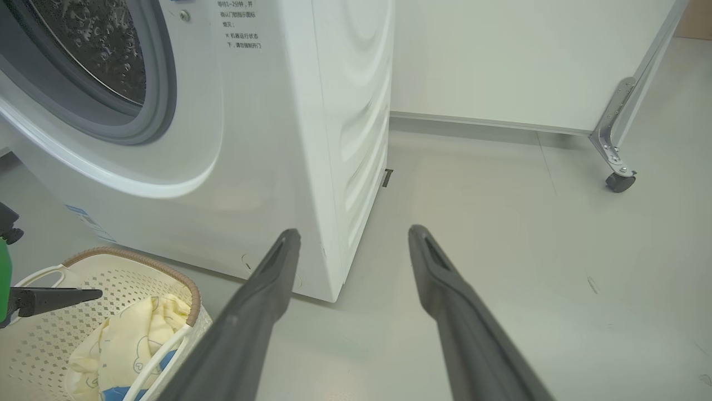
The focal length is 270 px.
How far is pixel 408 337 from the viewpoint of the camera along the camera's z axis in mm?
453

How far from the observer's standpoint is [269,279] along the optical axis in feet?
0.274

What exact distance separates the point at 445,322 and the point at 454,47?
31.33 inches

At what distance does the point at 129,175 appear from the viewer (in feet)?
1.347

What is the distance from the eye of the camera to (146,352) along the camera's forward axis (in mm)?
355

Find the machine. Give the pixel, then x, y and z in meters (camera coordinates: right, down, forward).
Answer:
(278, 139), at (-0.068, -0.055, 0.255)

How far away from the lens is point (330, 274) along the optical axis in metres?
0.408

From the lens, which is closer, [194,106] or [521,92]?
[194,106]

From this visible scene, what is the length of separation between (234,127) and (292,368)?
1.206 ft

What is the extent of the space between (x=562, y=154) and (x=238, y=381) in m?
1.010

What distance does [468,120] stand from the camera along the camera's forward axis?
0.834 metres

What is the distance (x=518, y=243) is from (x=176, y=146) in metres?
0.638

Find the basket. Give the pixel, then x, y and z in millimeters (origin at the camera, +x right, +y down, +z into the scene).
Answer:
(139,259), at (-326, 92, 418)

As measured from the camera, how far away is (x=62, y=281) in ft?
1.365

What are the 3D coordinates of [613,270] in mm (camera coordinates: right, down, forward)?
(508, 140, 525)

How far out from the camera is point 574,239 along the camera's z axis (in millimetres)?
586

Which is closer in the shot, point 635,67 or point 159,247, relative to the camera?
point 159,247

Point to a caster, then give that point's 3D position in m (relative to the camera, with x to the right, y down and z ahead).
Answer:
(617, 181), at (0.664, -0.045, 0.677)

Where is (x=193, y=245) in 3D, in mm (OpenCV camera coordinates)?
(-270, 77, 468)

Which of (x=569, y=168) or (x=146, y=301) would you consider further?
(x=569, y=168)
